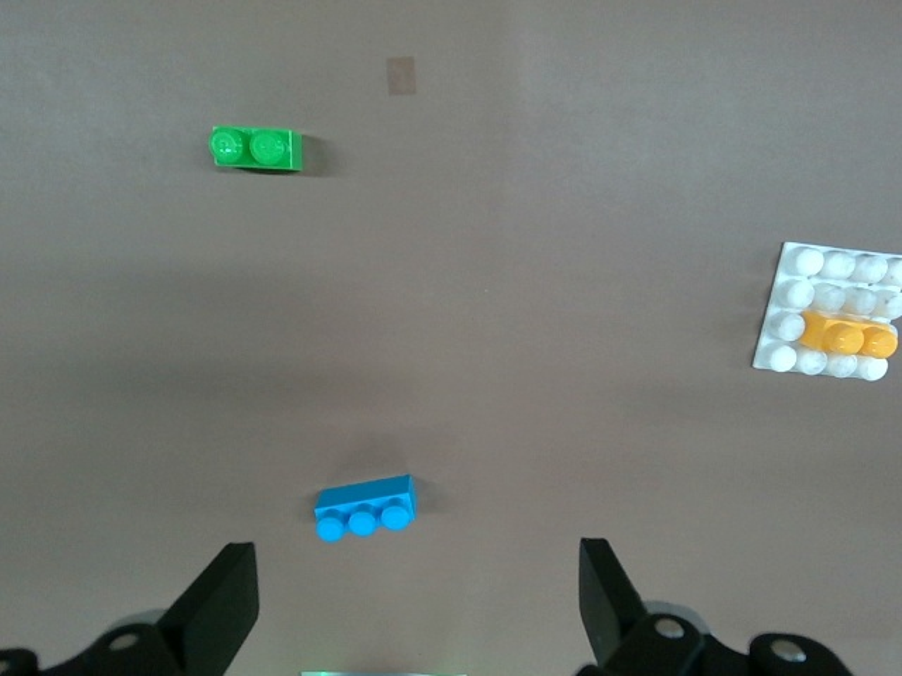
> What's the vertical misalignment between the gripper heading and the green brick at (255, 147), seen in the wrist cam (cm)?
up by 19.4
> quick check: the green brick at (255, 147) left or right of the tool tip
left
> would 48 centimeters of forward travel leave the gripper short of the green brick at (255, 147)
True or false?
False
